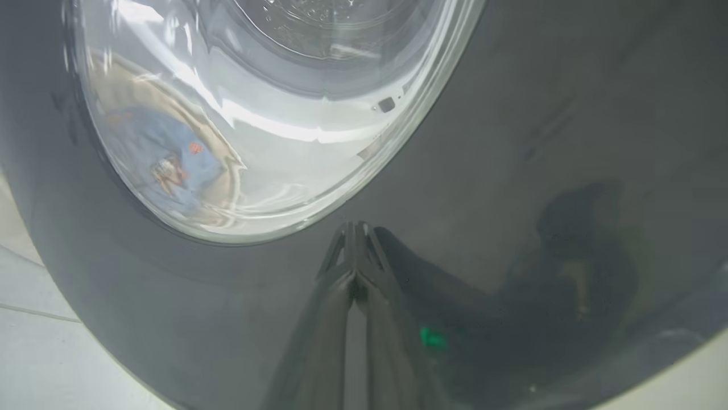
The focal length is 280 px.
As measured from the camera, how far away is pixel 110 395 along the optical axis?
0.421 meters
